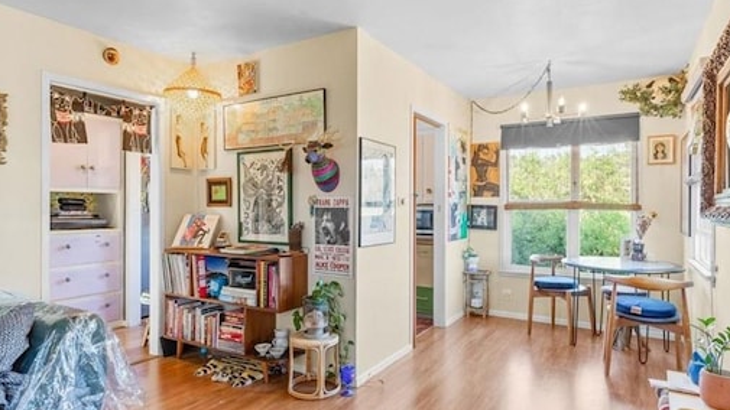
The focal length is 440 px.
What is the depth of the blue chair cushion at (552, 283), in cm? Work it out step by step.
Endpoints: (533, 282), (576, 284)
True size ≈ 41.0 cm
Apparent size = sqrt((576 - 533)^2 + (284 - 282)^2) = 43 px
Depth = focal length * true size / apparent size = 440 * 41.0 / 43 = 419.5 cm
